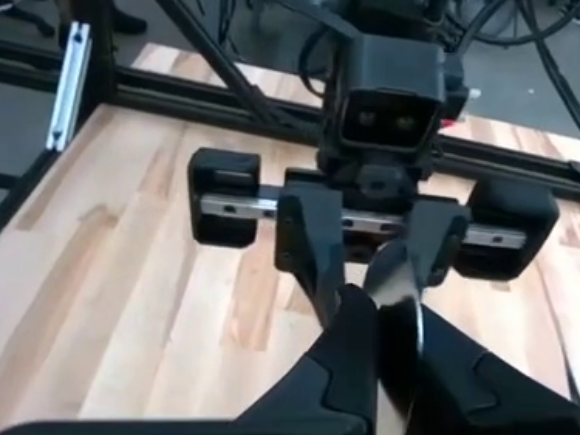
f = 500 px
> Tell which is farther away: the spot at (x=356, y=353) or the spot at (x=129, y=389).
The spot at (x=129, y=389)
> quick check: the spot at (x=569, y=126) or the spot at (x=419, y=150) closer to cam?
The spot at (x=419, y=150)
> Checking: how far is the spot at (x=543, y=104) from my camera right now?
About 277.9 cm
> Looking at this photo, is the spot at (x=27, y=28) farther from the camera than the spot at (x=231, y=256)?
Yes
